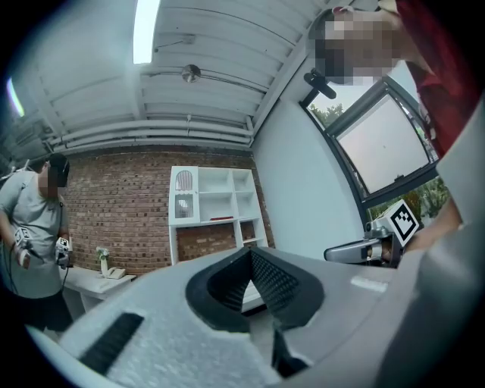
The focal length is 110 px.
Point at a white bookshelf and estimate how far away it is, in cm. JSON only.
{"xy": [212, 199], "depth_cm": 145.2}
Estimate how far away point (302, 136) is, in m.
1.175
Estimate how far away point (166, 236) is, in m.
1.142
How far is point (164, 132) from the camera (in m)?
1.310
